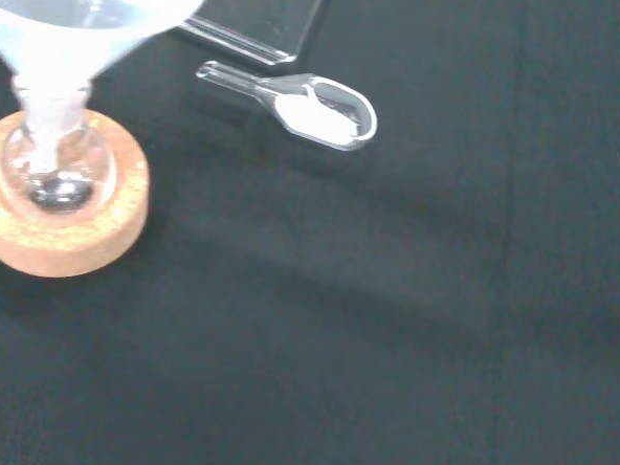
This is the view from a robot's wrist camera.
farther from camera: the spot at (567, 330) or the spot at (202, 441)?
the spot at (567, 330)
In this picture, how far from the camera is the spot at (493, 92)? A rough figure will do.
44 cm
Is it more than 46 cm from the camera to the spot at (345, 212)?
no
